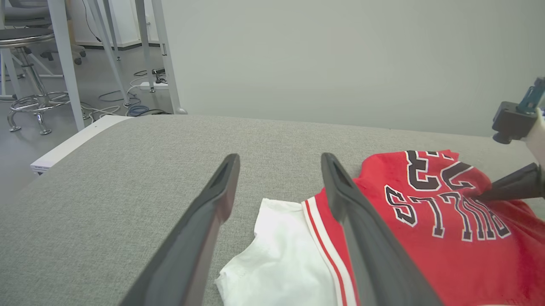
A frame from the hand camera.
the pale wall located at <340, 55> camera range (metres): 0.588
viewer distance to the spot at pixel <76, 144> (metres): 0.655
